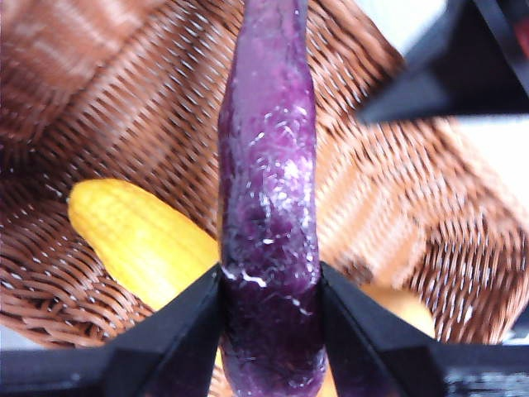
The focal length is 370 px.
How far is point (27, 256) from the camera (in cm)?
19.5
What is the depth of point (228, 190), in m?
0.113
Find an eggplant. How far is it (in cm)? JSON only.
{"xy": [269, 190], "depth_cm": 10.9}
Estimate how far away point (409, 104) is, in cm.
19.8
